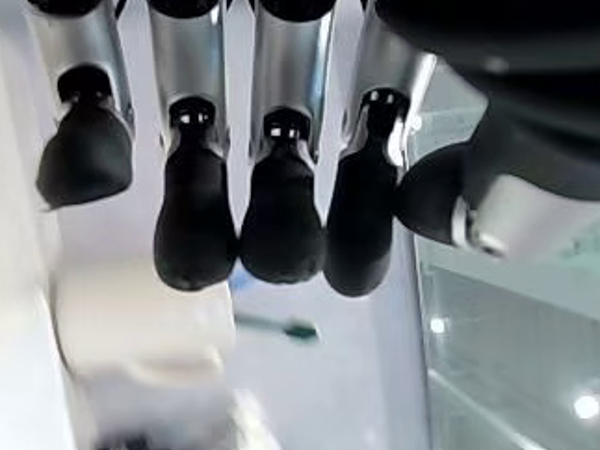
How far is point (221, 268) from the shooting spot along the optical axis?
0.132 m

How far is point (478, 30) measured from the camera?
2.44 inches

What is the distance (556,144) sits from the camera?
0.082m

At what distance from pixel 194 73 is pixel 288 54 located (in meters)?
0.023

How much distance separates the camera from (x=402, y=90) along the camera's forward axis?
134 millimetres

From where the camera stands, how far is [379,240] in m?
0.131

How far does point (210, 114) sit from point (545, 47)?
96 mm

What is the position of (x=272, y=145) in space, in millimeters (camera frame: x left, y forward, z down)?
(7, 138, -19)

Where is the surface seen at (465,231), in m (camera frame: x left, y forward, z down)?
(-0.030, 0.111, 0.001)

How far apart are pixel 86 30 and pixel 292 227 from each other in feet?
0.194

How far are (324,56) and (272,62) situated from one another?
13mm

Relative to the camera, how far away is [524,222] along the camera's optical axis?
0.099 metres

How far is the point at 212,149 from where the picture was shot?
0.140 m

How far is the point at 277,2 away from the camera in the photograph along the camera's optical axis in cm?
12.2

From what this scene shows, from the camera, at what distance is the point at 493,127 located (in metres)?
0.093

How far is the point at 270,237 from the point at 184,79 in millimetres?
44

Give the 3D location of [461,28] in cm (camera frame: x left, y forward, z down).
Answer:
(-1.7, 6.3, -2.1)
